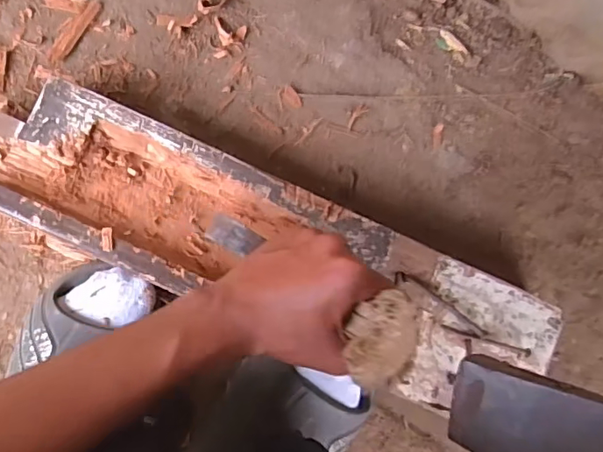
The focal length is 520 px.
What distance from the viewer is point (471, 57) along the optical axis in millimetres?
614

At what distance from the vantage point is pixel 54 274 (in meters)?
0.494

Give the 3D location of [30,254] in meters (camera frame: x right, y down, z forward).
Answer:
(-0.271, 0.030, 0.486)

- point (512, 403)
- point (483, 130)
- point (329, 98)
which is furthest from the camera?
point (483, 130)

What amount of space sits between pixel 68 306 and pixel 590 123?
596mm

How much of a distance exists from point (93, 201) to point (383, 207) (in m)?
0.299

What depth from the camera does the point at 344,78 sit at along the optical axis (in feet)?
1.819

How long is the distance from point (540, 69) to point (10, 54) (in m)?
0.582

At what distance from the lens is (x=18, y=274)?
485 mm

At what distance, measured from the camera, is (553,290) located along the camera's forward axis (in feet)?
2.021

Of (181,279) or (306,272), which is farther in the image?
(181,279)

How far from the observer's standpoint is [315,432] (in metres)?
0.466

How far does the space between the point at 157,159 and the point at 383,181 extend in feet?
0.789

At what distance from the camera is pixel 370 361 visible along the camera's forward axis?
0.332 meters

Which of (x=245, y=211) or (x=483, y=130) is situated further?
(x=483, y=130)

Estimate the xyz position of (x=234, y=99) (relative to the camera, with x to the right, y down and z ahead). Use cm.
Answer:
(-7.1, -13.2, 52.9)

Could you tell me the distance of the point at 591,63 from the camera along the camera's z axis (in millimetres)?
611

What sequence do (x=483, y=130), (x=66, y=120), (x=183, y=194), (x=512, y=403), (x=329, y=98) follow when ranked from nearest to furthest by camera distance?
(x=512, y=403) → (x=66, y=120) → (x=183, y=194) → (x=329, y=98) → (x=483, y=130)

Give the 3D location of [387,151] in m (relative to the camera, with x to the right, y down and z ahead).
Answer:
(0.087, -0.080, 0.572)

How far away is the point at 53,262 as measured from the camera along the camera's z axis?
0.493m

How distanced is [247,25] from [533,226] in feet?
1.222

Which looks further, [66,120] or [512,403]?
[66,120]

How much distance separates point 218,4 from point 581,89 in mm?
417
